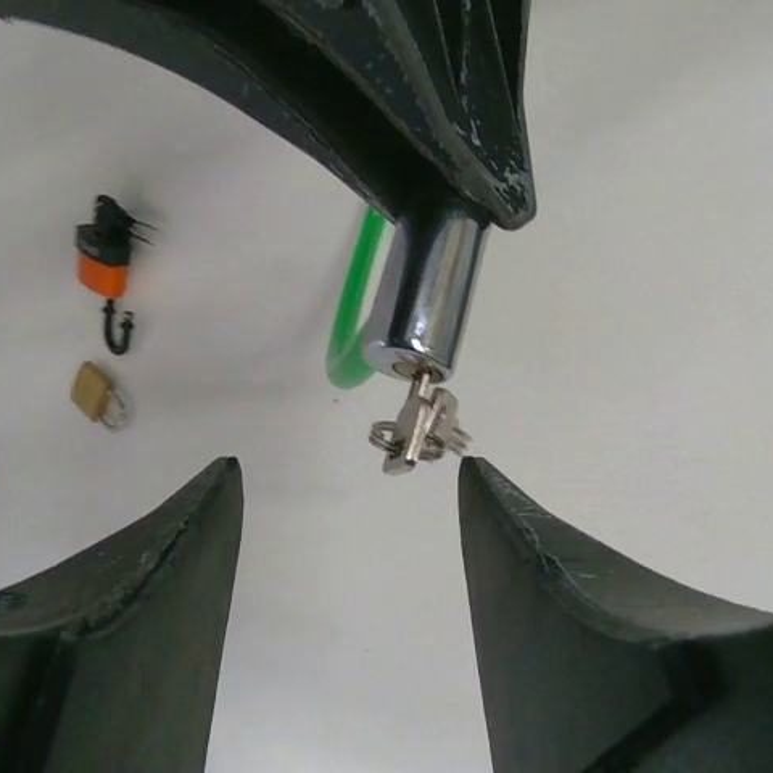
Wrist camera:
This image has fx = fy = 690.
In the camera's view, should the gripper head right or left to get from the brass padlock to the small silver key at (414, 438)?
[a] left
[b] right
b
Cropping steadily from the right border, which object starts losing pixels first: the small silver key at (414, 438) or the brass padlock?
[a] the small silver key
[b] the brass padlock
a
